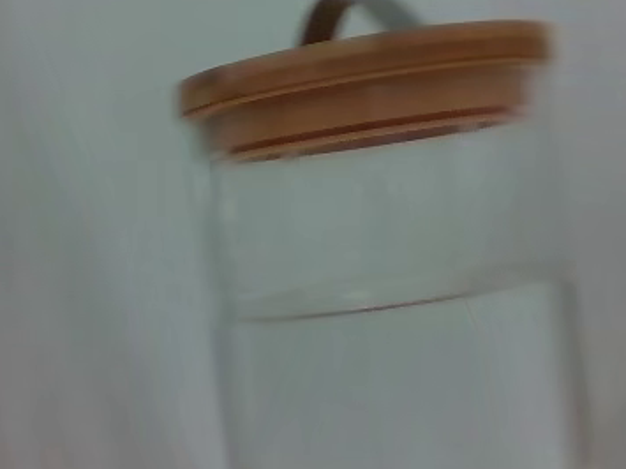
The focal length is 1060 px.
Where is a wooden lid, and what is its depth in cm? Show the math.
Position in the image: (330, 92)
Edges: (180, 92), (548, 41)
Apparent size = sqrt((548 - 180)^2 + (92 - 41)^2) = 372 px
Physical size ≈ 14.2 cm
Distance from the camera = focal length * physical size / apparent size = 1060 * 14.2 / 372 = 40.5 cm
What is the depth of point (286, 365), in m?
0.401
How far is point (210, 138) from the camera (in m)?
0.415
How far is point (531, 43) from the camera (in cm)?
40.2
